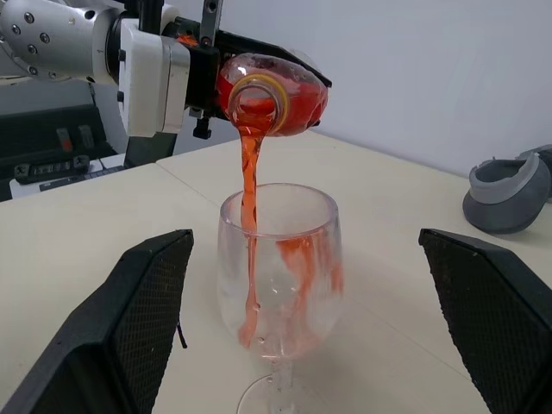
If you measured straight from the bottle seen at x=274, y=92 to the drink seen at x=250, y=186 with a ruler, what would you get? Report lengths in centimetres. 5.7 centimetres.
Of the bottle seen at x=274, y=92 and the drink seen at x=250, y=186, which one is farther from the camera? The drink.
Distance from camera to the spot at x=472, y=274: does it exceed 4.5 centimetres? Yep.
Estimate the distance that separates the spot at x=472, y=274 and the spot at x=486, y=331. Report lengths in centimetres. 1.2 centimetres.
